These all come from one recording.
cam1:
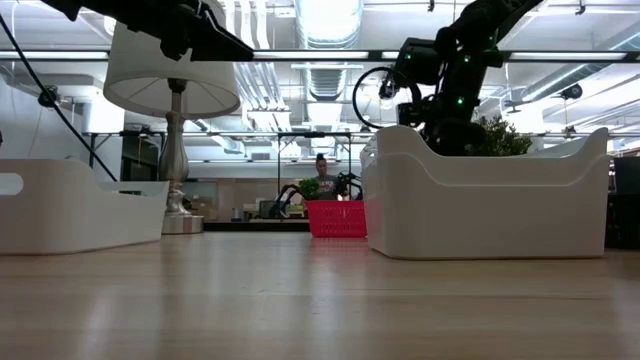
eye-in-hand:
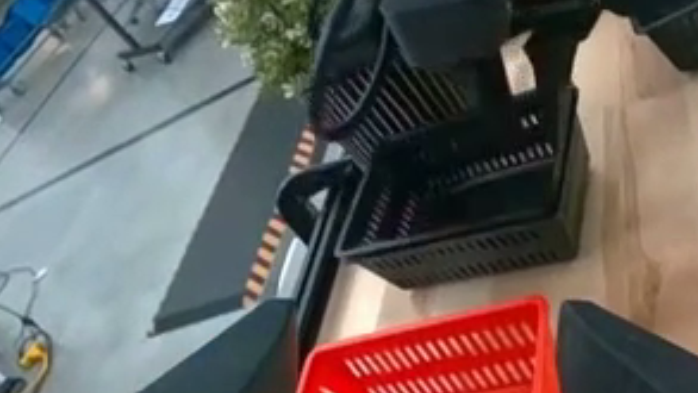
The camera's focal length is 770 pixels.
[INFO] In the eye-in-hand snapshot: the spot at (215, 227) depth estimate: 2.852 m
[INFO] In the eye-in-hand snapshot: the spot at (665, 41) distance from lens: 0.491 m
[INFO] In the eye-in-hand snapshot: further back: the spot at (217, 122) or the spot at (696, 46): The spot at (217, 122)
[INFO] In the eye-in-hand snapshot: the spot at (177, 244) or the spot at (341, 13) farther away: The spot at (177, 244)
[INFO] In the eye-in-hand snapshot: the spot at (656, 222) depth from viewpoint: 0.441 m
